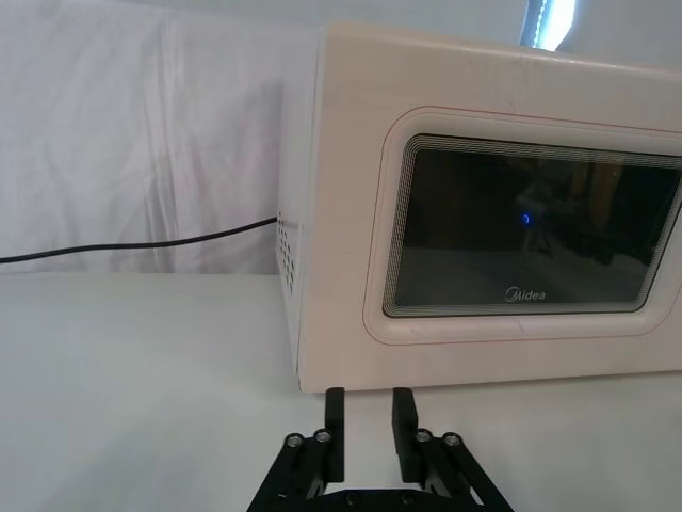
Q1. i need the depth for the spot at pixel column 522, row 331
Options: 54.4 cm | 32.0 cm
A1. 32.0 cm

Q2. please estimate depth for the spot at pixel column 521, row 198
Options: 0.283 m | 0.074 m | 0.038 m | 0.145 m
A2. 0.283 m

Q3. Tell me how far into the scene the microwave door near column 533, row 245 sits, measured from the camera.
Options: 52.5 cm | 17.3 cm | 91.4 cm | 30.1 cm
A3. 30.1 cm

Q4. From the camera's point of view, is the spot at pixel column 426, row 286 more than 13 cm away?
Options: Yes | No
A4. Yes

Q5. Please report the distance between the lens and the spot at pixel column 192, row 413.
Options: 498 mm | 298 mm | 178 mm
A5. 298 mm

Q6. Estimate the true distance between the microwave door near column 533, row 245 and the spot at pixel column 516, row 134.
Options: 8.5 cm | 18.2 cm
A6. 8.5 cm

